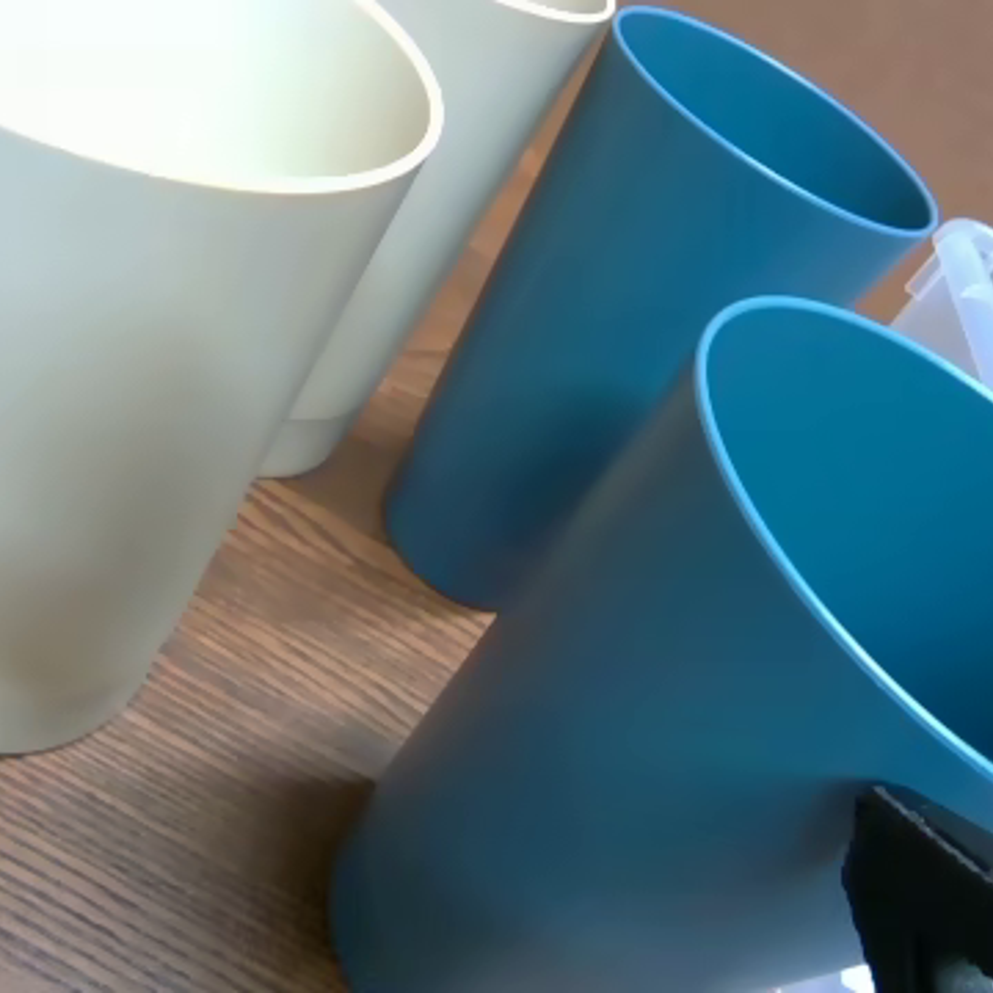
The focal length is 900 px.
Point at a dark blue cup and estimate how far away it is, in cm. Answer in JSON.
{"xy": [724, 194], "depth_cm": 18.9}
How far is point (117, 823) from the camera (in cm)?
21.2
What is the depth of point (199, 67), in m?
0.162
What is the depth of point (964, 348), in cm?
28.4
